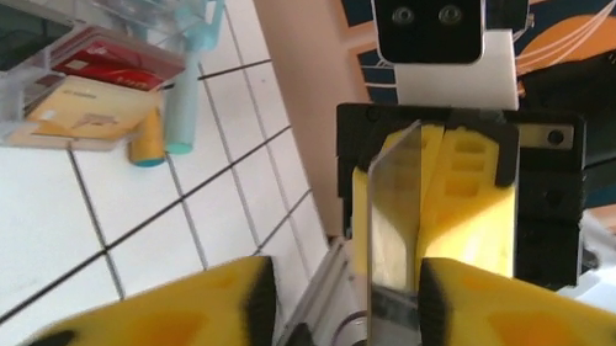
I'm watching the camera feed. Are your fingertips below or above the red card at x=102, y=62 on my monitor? The fingertips appear below the red card at x=102, y=62 in the image.
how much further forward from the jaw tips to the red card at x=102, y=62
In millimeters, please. Estimated 209 mm.
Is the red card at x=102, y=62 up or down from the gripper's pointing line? Shift down.
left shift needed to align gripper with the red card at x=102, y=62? yes
